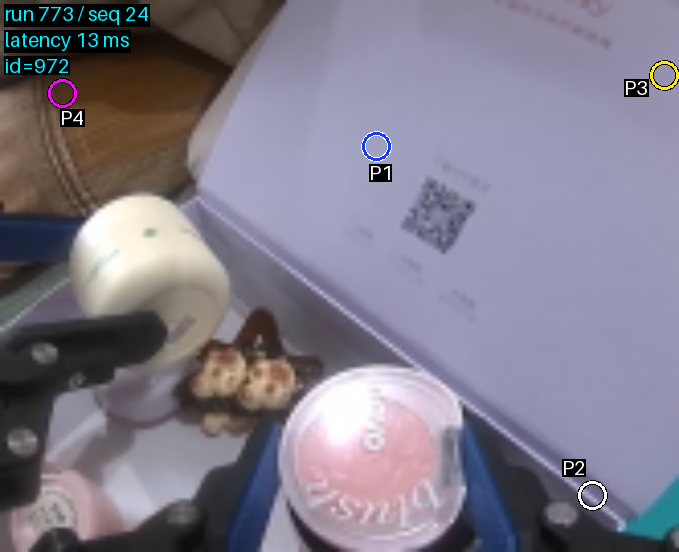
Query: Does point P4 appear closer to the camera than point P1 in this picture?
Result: nope
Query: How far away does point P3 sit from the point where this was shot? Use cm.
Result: 9.0 cm
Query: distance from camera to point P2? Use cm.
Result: 10.5 cm
